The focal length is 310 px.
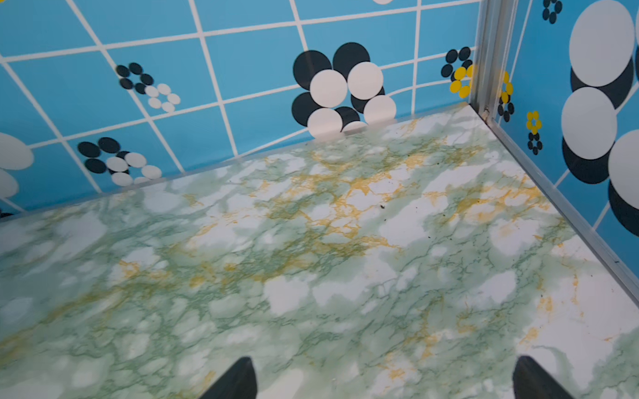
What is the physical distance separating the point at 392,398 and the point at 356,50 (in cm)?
40.6

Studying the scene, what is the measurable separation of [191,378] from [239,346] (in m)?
0.042

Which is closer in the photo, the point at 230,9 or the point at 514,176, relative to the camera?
the point at 514,176

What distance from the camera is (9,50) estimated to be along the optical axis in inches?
16.49

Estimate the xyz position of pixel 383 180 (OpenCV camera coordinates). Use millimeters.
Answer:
(89, -24, 401)

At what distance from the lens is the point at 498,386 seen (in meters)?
0.227

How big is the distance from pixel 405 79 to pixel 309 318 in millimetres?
367

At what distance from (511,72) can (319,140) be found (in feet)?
1.024

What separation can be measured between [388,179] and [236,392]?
1.111 ft

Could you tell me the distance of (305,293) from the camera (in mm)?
322

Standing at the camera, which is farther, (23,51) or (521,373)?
(23,51)

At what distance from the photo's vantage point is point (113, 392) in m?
0.306

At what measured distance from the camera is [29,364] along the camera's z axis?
34.4 cm

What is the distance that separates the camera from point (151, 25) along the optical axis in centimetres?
41.1

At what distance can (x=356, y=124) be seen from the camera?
1.706 feet

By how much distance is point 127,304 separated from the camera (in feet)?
1.192

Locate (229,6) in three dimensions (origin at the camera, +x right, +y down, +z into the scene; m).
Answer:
(-0.104, -0.220, 0.403)

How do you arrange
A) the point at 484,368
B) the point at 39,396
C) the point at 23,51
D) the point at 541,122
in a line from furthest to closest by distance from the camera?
the point at 23,51 > the point at 541,122 > the point at 39,396 > the point at 484,368

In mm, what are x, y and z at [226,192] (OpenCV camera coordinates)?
(-118, -9, 446)

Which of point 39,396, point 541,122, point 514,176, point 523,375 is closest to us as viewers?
point 523,375

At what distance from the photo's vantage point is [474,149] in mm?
403

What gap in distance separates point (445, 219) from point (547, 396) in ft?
0.944
